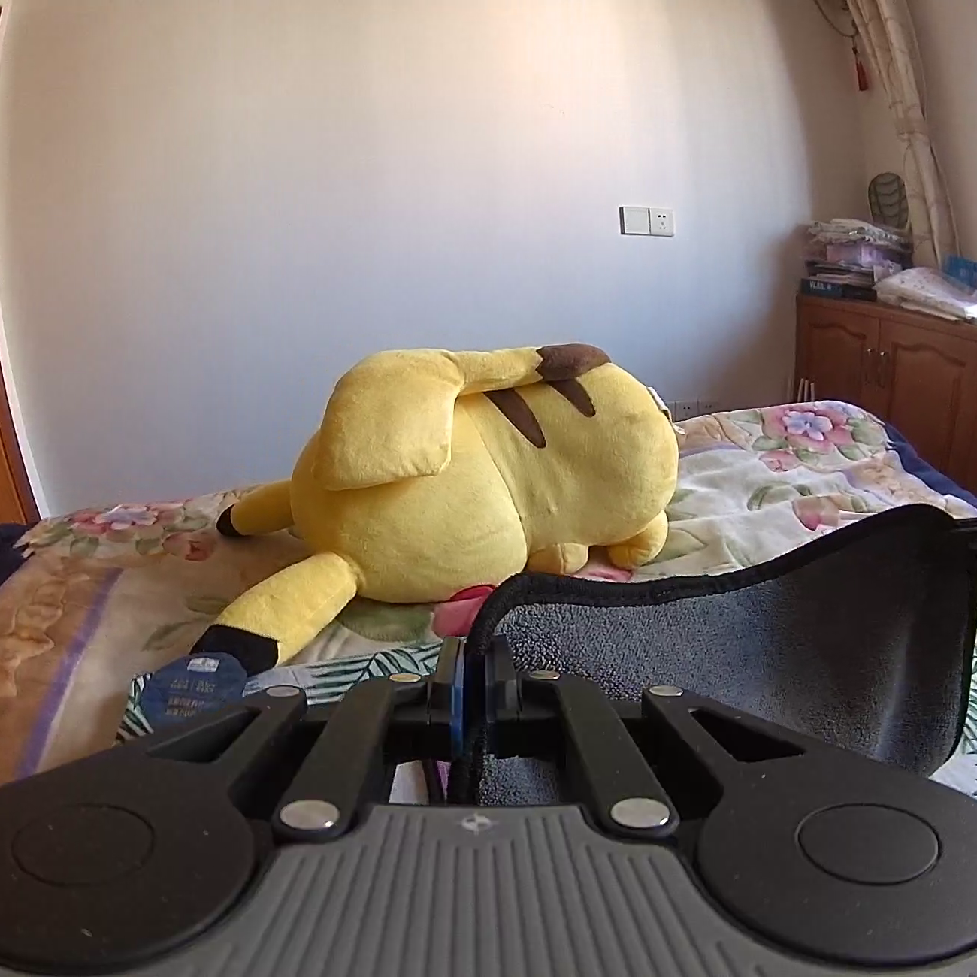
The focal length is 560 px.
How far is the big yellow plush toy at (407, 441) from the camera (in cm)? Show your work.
Real span ≈ 22.0 cm
Edges: (383, 353), (450, 596)
Apparent span = √((450 − 383)² + (596 − 353)²) = 252 px
Depth = focal length × real span / apparent span = 560 × 22.0 / 252 = 48.9 cm
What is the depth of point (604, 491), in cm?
50.8
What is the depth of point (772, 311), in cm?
152.4
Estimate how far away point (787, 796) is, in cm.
5.9
